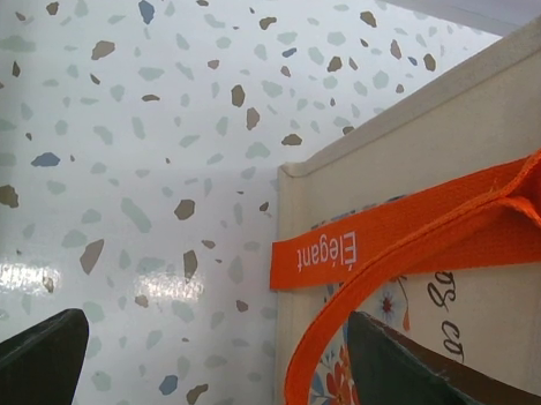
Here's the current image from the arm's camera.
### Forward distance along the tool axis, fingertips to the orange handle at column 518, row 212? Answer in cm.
~2.4 cm

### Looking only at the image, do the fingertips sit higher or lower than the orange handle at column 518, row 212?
Lower

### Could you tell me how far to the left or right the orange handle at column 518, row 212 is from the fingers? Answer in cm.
Right by 9.9 cm

